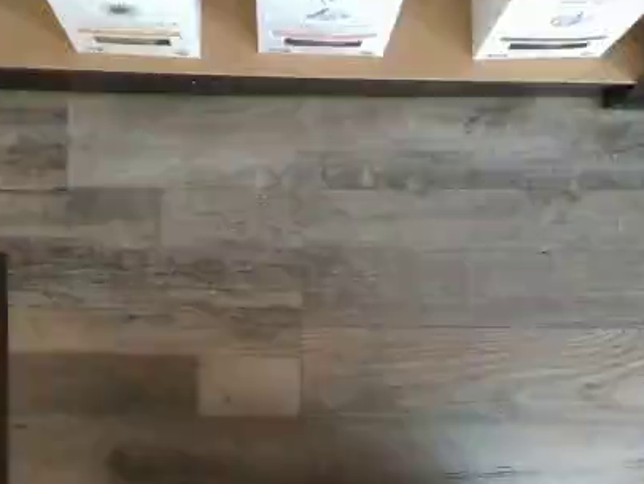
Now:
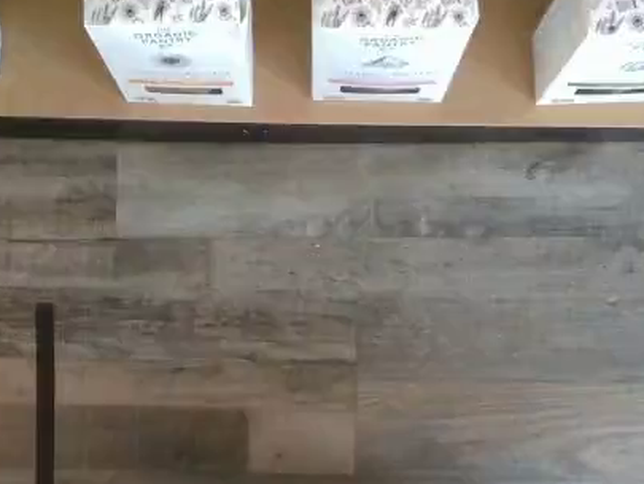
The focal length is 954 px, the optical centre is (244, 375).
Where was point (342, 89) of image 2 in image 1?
[287, 42]
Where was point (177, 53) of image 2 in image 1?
[125, 2]
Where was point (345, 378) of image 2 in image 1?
[292, 324]
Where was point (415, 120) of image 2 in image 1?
[358, 73]
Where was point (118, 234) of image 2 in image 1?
[70, 185]
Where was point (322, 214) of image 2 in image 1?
[269, 166]
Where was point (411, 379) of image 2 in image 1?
[354, 326]
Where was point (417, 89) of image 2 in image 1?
[359, 43]
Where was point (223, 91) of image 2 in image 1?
[170, 42]
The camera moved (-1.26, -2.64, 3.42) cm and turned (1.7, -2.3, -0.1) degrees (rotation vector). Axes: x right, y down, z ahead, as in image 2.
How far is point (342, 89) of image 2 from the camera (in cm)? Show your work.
In image 1: (287, 42)
Lens distortion: small
Corrected for the turn = (287, 42) rotated by (-1.7, 2.3, 0.1) degrees = (325, 73)
Parallax in x = 325 - 342 = -17 px
Pixels from centre = 325 - 244 = 81 px
Depth = (focal length × move right - pixels from centre × move ahead) / parallax = (954 × (-1.26) - 81 × 3.42) / (-17) = (-1202.04 - 277.02) / (-17) = -1479.06 / (-17) = 87.0 cm
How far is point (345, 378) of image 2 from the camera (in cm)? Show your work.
In image 1: (292, 324)
Lens distortion: small
Corrected for the turn = (292, 324) rotated by (-1.7, 2.3, 0.1) degrees = (330, 352)
Parallax in y = 352 - 378 = -26 px
Pixels from centre = 352 - 375 = -23 px
Depth = (focal length × move down - pixels from centre × move ahead) / parallax = (954 × (-2.64) - (-23) × 3.42) / (-26) = (-2518.56 - (-78.66)) / (-26) = -2439.9 / (-26) = 93.8 cm
